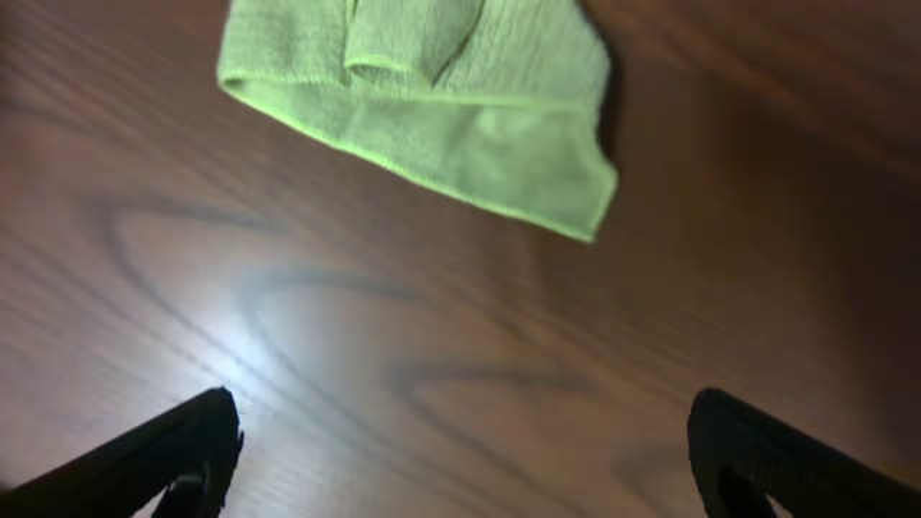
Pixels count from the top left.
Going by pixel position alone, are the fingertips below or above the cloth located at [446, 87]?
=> Below.
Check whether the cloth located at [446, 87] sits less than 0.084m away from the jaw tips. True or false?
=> False.
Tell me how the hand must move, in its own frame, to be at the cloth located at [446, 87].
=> Left: 0.006m, then up: 0.051m, then forward: 0.180m.
